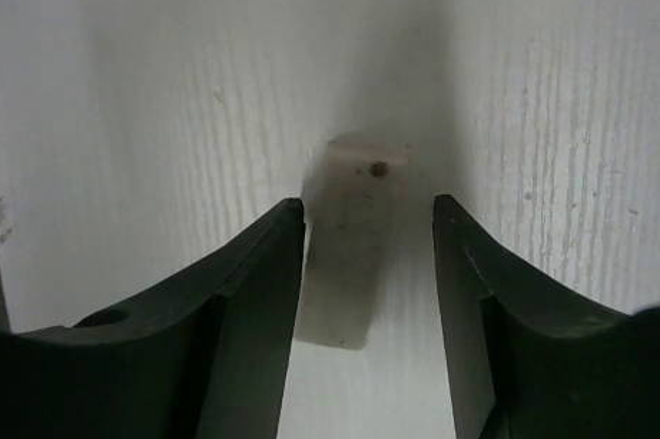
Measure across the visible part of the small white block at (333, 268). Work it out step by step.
Physical size ≈ 5.6 cm
Edge pixels: (315, 343), (366, 139)
Apparent size = √((366 − 315)² + (343 − 139)²) = 210 px
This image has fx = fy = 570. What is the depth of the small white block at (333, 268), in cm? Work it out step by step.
Depth = focal length × physical size ÷ apparent size = 570 × 5.6 ÷ 210 = 15.2 cm
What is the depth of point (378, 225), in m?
0.146
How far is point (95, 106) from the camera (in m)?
0.151
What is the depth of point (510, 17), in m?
0.139
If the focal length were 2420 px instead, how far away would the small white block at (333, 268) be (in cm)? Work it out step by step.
Depth = focal length × physical size ÷ apparent size = 2420 × 5.6 ÷ 210 = 64.5 cm
